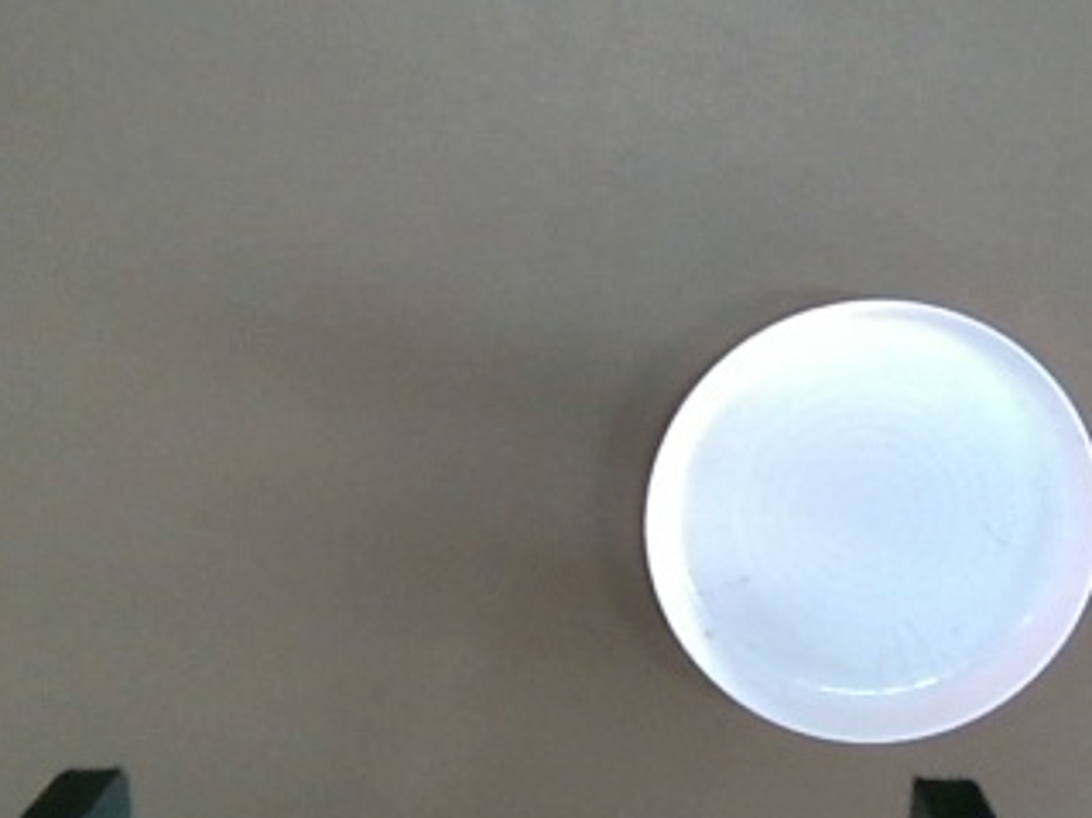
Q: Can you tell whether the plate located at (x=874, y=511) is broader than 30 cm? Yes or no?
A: no
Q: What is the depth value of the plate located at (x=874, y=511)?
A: about 0.552 m
